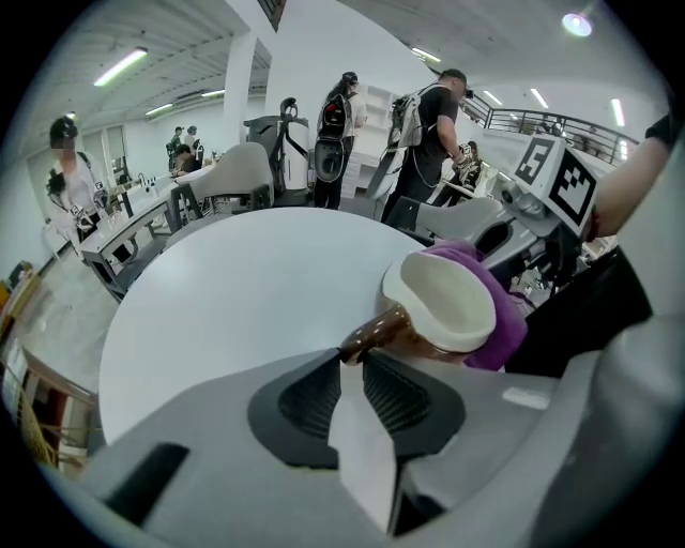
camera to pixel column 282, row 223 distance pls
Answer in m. Its depth is about 0.302m.
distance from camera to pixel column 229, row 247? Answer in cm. I'd say 24.8cm.
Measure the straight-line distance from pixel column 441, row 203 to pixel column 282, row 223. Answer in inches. Around 112.5in.
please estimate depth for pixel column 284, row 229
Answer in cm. Depth: 29.5cm.
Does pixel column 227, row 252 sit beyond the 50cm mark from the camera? No
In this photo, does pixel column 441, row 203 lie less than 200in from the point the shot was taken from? Yes
